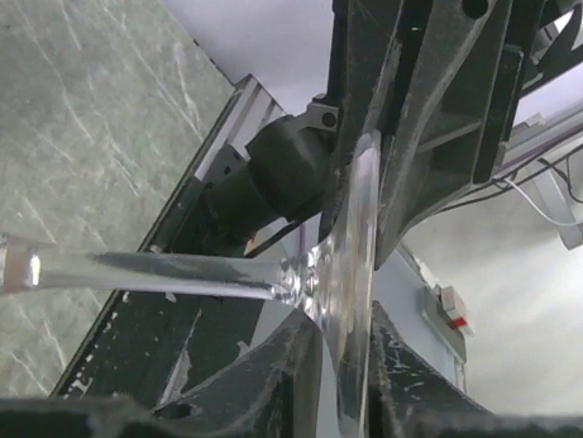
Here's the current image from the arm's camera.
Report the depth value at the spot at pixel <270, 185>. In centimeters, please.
48.9 cm.
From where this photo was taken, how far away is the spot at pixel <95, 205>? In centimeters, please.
44.4 cm.
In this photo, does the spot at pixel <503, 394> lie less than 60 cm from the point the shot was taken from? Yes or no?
No.
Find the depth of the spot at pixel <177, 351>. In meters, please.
0.429 m.
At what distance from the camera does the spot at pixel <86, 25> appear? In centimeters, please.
54.6 cm.
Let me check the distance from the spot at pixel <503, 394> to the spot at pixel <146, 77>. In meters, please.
1.230 m.
